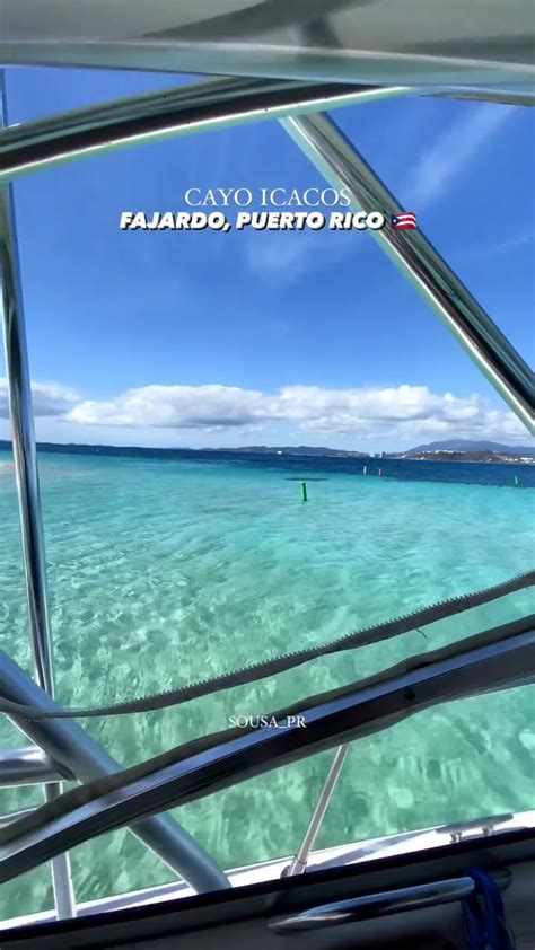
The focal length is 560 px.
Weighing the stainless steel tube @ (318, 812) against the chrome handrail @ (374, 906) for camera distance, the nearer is the chrome handrail.
